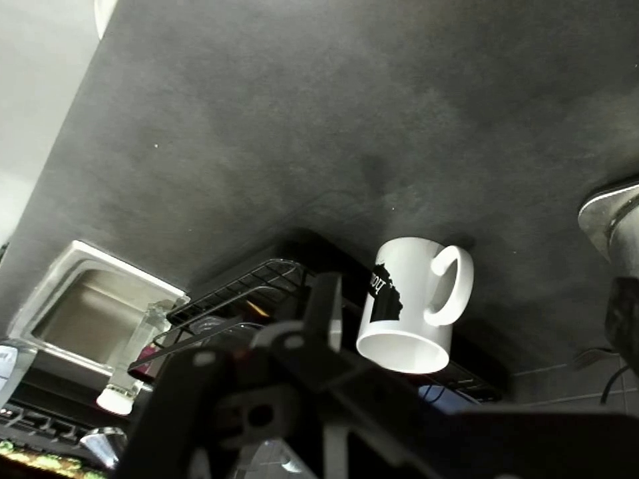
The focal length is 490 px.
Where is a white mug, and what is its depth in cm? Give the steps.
Pixel: (413, 285)
Opposite edges: (401, 371), (431, 240)
Span in the image = √((431 − 401)² + (371 − 240)²) = 134 px
True span ≈ 13.3 cm
Distance from the camera = focal length × true span ÷ span in the image = 490 × 13.3 ÷ 134 = 48.6 cm
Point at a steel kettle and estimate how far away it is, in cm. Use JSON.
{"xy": [632, 233], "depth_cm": 37.1}
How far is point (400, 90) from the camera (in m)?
0.350
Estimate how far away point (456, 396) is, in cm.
62.6
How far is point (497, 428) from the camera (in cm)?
8.7
